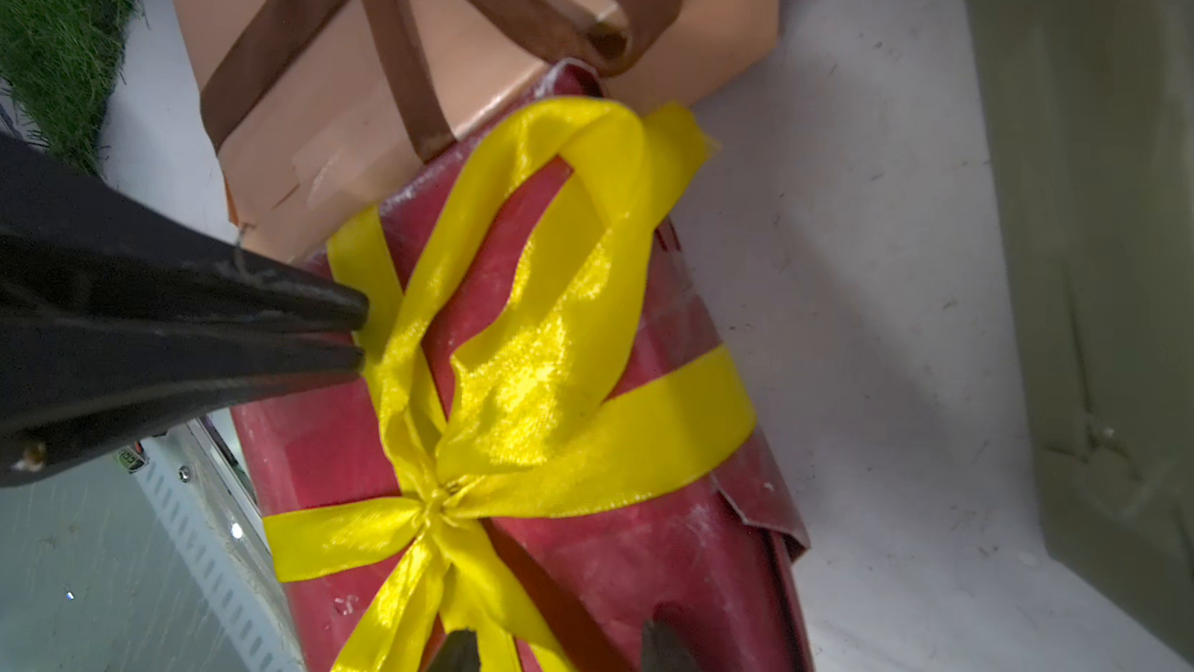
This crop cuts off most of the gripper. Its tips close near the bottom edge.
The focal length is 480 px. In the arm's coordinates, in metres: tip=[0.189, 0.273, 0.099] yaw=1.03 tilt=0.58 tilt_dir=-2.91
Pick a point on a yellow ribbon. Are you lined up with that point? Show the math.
Yellow ribbon: pixel (536, 450)
Spot straight below the gripper: (574, 631)
Gap right in the picture ≈ -0.006 m
Gap up in the picture ≈ 0.037 m
Picture right, in the arm's axes = (cos(yaw), sin(yaw)) = (cos(1.03), sin(1.03)) = (0.515, 0.857)
Picture up, in the arm's axes = (-sin(yaw), cos(yaw)) = (-0.857, 0.515)
Move = gap right × picture right + gap up × picture up = -0.006 × (0.515, 0.857) + 0.037 × (-0.857, 0.515) = (-0.035, 0.014) m
New position = tip + move = (0.189, 0.273) + (-0.035, 0.014) = (0.154, 0.287) m
Distance to move = √((-0.035)² + 0.014²) = 0.038 m
Lined up (within 0.02 m)? 0.038 ≥ 0.02, so no
